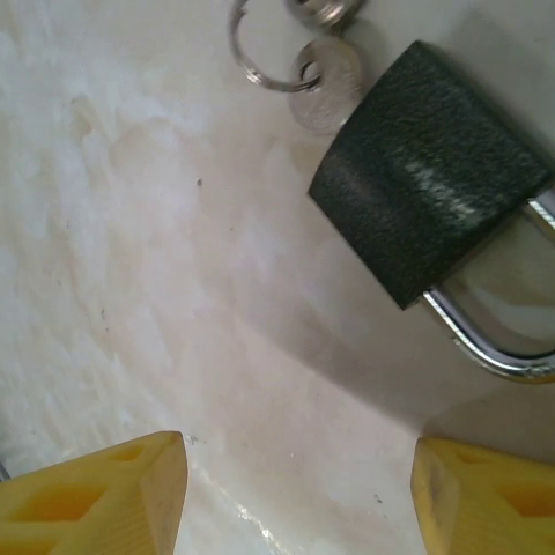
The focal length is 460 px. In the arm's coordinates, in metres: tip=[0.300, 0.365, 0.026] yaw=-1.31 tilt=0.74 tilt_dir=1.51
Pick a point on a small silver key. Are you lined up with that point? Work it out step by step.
Small silver key: pixel (322, 109)
Going straight down, the gripper lands at: (347, 425)
Offset right in the image ≈ -0.005 m
Offset up in the image ≈ 0.069 m
Image right, in the arm's axes = (cos(yaw), sin(yaw)) = (cos(-1.31), sin(-1.31)) = (0.258, -0.966)
Image up, in the arm's axes = (-sin(yaw), cos(yaw)) = (0.966, 0.258)
Move = offset right × image right + offset up × image up = -0.005 × (0.258, -0.966) + 0.069 × (0.966, 0.258) = (0.065, 0.023) m
Target = tip + move = (0.300, 0.365) + (0.065, 0.023) = (0.365, 0.388) m
Distance to move = √(0.065² + 0.023²) = 0.069 m
Lined up (within 0.02 m)? 0.069 ≥ 0.02, so no
